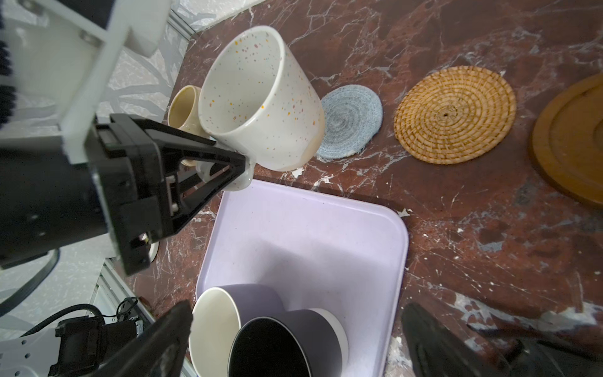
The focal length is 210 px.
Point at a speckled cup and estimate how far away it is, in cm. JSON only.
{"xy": [260, 109], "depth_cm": 14.3}
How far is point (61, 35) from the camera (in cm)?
9.4
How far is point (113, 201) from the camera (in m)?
0.098
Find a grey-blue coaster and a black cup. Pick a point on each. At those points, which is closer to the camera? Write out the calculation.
Grey-blue coaster: at (352, 106), depth ≈ 29.8 cm
Black cup: at (304, 341), depth ≈ 16.7 cm
Depths: 16.7 < 29.8
Answer: black cup
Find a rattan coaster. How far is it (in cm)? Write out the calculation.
Pixel: (455, 113)
Opposite edges: (438, 71), (471, 158)
Size in pixels = √((471 - 438)² + (158 - 71)²) = 93 px
Actual size ≈ 10.4 cm
Depth = focal length · actual size / size in pixels = 210 · 10.4 / 93 = 23.5 cm
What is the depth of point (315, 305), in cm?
26.5
